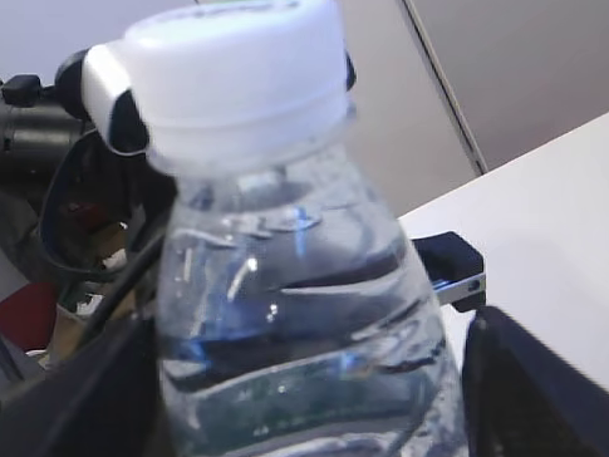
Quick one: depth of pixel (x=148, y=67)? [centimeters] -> ~9.5 centimeters
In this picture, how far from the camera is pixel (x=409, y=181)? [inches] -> ~53.5 inches
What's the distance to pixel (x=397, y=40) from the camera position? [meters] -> ~1.193 meters
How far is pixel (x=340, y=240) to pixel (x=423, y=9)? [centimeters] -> ~116.0 centimeters
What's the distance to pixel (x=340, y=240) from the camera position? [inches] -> ~4.2 inches
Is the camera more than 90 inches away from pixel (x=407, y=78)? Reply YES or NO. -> NO
